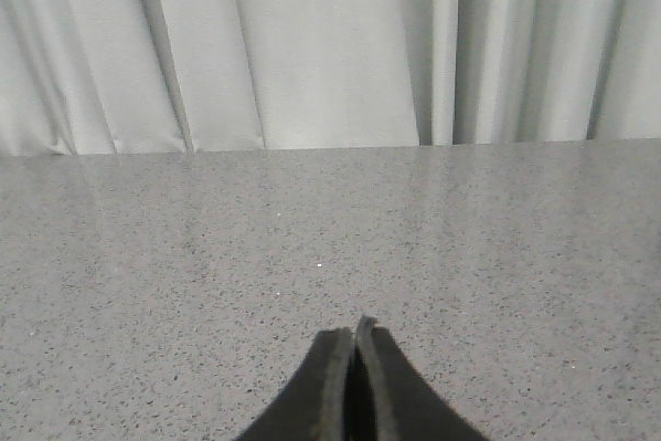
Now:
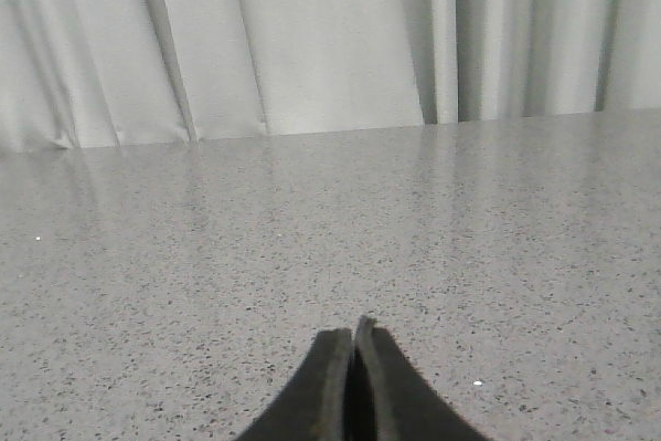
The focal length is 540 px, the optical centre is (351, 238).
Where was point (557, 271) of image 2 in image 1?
[534, 357]
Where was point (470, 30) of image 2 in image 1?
[470, 52]
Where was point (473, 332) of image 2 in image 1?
hidden
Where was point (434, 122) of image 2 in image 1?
[429, 143]
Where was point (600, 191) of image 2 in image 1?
[582, 253]
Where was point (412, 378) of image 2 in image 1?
on the gripper
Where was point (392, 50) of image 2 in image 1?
[391, 72]
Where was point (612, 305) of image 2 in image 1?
[581, 405]
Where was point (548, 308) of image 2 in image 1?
[523, 405]
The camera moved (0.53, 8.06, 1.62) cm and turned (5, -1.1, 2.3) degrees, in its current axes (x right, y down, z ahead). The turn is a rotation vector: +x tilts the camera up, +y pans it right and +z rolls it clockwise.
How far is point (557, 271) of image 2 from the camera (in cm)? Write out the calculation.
Match in image 1: (534, 357)
Lens distortion: small
Without the rotation = (534, 357) rotated by (-5, 1.1, -2.3) degrees = (556, 401)
Shift in y = 401 − 271 = 130 px
Pixels from centre = 401 − 238 = 163 px
Depth = (focal length × move down − pixels from centre × move ahead) / shift = (540 × 8.06 − 163 × 1.62) / 130 = (4352.4 − 264.06) / 130 = 4088.34 / 130 = 31.4 cm
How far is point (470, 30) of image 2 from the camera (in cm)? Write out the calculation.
Match in image 1: (470, 52)
Lens distortion: small
Without the rotation = (470, 52) rotated by (-5, 1.1, -2.3) degrees = (471, 98)
Shift in y = 98 − 30 = 68 px
Pixels from centre = 98 − 238 = -140 px
Depth = (focal length × move down − pixels from centre × move ahead) / shift = (540 × 8.06 − (-140) × 1.62) / 68 = (4352.4 − (-226.8)) / 68 = 4579.2 / 68 = 67.3 cm
